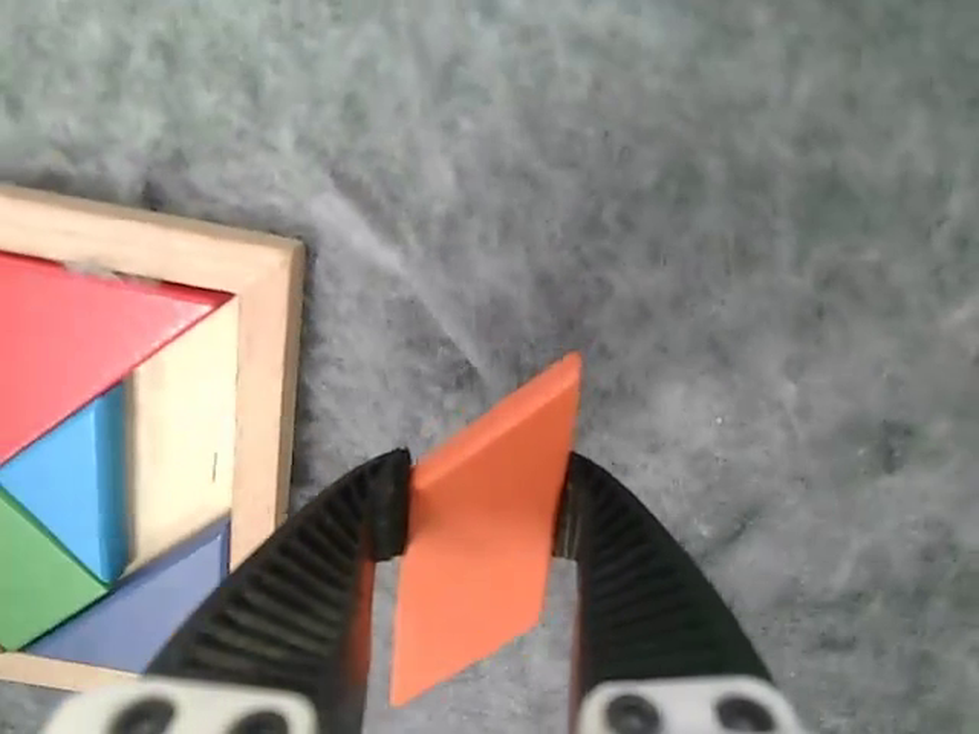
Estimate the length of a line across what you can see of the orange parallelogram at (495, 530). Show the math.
Real size ≈ 2.7 cm
Endpoints: (411, 515), (551, 541)
Size in the image = √((551 - 411)² + (541 - 515)²) = 142 px
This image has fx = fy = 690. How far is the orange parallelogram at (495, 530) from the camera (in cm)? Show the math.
Depth = focal length · real size / size in the image = 690 · 2.7 / 142 = 13.1 cm
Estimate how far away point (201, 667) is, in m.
0.079
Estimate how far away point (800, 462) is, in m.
0.157
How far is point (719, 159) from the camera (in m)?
0.134
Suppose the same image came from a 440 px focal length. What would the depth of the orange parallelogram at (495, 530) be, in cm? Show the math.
Depth = focal length · real size / size in the image = 440 · 2.7 / 142 = 8.4 cm
